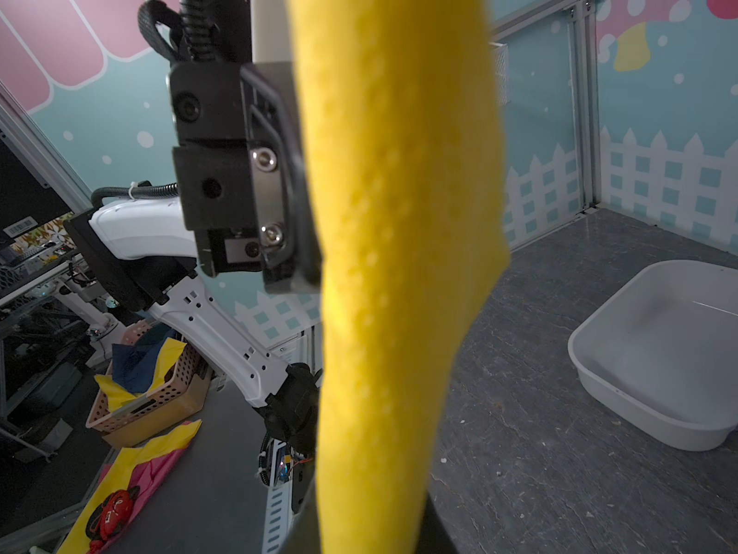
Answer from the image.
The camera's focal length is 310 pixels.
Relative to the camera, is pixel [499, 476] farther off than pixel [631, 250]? Nope
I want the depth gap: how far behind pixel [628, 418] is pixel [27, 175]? I'd say 27.8 cm.
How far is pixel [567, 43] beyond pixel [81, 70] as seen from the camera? Looks like 10.8 cm.
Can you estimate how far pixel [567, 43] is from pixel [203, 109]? The distance is about 81.3 cm.
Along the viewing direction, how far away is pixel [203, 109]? Roughly 9.1 cm from the viewpoint.
